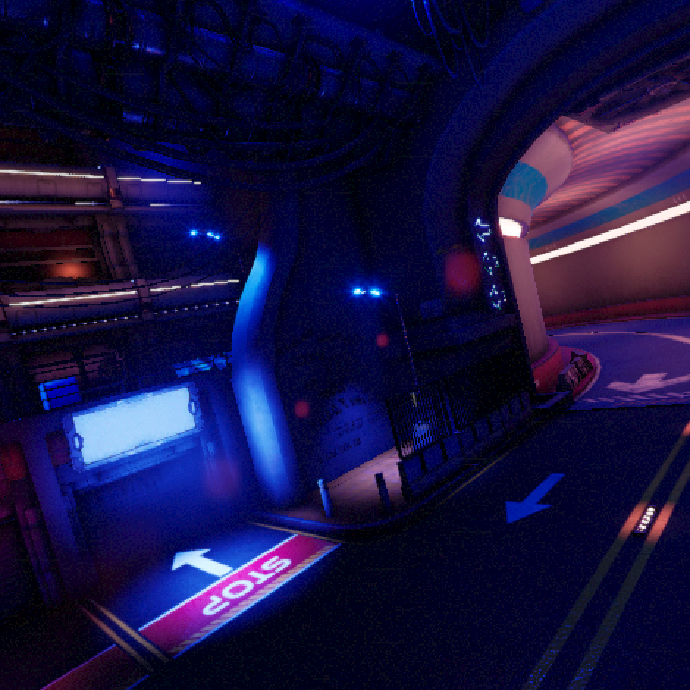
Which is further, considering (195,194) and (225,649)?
(195,194)

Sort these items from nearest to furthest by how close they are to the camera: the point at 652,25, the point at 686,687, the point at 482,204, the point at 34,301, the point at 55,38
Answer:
1. the point at 686,687
2. the point at 55,38
3. the point at 652,25
4. the point at 34,301
5. the point at 482,204

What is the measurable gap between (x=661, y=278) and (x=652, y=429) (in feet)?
111

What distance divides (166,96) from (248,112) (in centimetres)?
220

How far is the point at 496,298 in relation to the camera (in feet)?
64.4

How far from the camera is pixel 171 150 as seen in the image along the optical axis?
10.1 meters

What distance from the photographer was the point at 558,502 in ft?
34.8

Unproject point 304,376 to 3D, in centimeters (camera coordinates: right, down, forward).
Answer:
(-136, 111, 1592)

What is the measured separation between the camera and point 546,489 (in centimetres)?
1148

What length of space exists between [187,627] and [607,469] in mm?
10537

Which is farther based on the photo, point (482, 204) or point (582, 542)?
point (482, 204)

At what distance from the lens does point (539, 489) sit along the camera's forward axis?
1159 centimetres

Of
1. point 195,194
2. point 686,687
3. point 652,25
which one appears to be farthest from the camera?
point 195,194

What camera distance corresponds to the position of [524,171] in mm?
21982

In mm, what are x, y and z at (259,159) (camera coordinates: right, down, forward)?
(-2951, -6347, 16586)

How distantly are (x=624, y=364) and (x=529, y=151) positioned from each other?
11898 mm

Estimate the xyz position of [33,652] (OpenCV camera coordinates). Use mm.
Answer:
(-6643, 6569, 9702)

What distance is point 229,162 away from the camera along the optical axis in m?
11.1

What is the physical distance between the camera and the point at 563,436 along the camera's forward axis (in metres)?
15.2

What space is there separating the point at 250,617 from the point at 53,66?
11.1 metres

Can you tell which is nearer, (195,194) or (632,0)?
(632,0)

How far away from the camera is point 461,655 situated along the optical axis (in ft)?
21.6

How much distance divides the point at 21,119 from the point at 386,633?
11680mm
